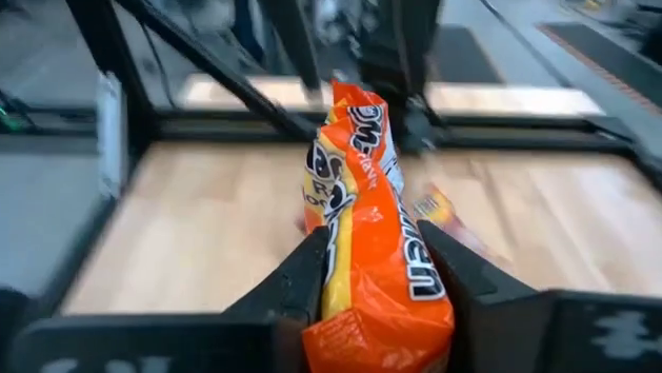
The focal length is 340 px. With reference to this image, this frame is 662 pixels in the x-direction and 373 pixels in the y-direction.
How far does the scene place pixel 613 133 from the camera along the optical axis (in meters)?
0.51

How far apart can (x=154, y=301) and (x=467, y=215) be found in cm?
35.9

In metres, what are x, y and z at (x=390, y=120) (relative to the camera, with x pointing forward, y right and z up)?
(0.481, 0.084, 0.092)

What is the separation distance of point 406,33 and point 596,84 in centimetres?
253.7

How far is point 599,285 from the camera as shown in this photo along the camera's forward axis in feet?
1.17

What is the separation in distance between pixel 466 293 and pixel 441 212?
1.014 feet

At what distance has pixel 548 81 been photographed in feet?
7.33

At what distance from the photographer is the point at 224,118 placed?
51.3 cm

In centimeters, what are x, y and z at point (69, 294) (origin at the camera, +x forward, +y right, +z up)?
(33.6, -25.9, -10.7)

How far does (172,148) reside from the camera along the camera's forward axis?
49.4 cm

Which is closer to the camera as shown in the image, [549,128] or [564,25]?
[549,128]

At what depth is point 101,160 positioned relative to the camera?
0.42 metres

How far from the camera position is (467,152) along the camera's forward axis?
506 mm

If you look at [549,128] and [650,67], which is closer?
[549,128]

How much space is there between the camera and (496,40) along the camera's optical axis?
105.09 inches

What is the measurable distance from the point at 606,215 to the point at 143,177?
593mm

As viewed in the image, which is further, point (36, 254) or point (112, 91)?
point (112, 91)

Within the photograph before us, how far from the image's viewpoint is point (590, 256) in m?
0.38

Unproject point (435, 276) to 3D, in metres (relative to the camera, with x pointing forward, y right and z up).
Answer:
(0.073, 0.022, -0.019)

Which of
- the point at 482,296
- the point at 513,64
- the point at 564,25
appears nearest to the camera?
the point at 482,296

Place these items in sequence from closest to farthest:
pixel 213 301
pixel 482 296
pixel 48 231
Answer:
pixel 482 296, pixel 213 301, pixel 48 231

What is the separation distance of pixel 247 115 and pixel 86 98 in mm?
261

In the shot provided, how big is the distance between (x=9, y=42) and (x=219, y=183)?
3052 millimetres
